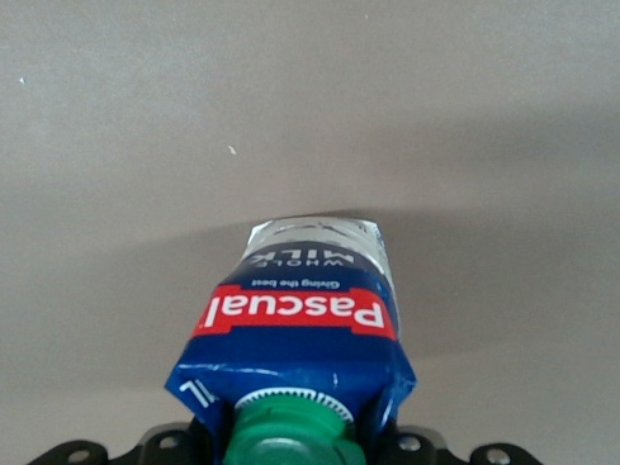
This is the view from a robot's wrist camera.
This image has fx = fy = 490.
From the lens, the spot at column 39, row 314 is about 31 centimeters away.
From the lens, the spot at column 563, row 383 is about 32 centimeters away.
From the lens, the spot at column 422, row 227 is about 29 centimeters away.
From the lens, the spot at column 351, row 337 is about 13 centimeters away.
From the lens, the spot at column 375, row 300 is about 15 centimeters away.
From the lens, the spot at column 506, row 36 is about 26 centimeters away.
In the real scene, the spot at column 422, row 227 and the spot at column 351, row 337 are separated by 18 centimeters, point to point.
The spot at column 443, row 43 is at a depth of 27 centimeters.
